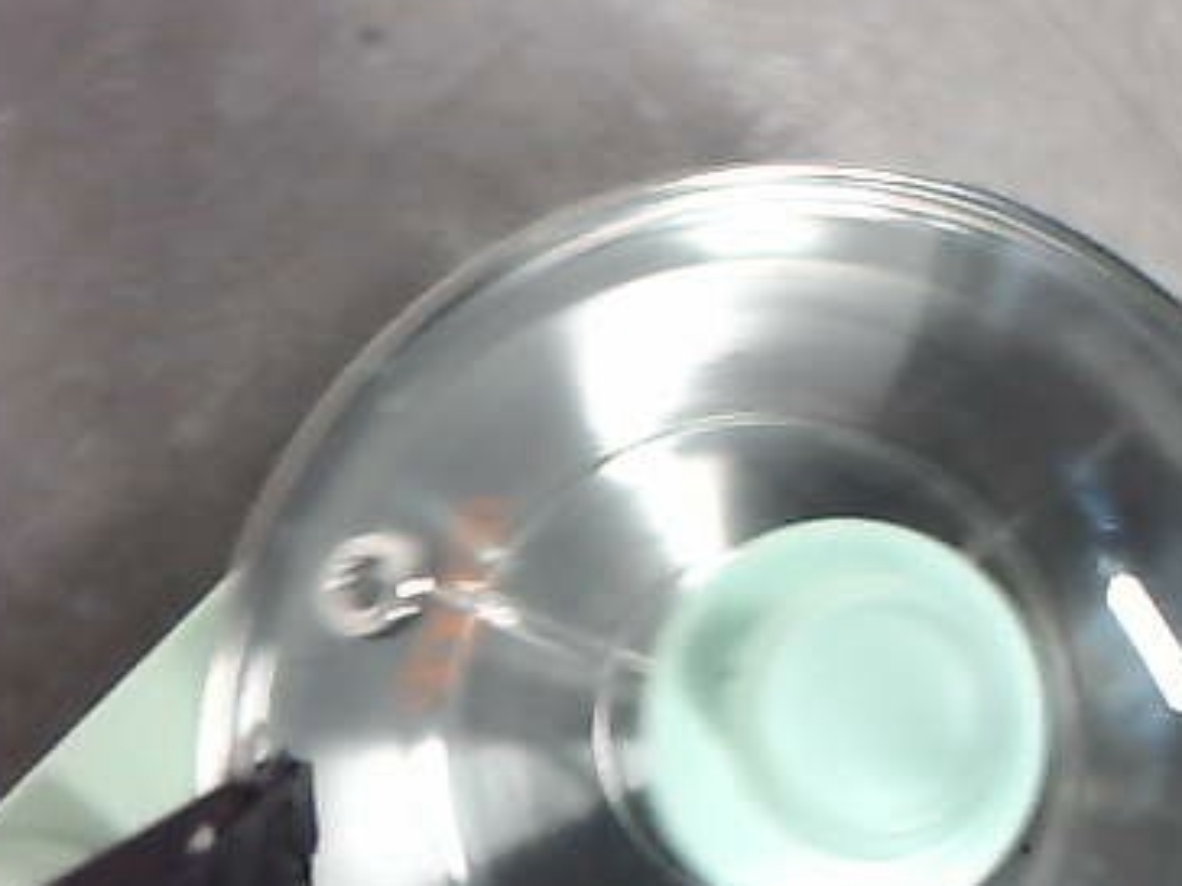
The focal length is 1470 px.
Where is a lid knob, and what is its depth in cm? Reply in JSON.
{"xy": [842, 725], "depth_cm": 15.4}
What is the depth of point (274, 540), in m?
0.185
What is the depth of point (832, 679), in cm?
15.5
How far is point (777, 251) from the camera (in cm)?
21.1
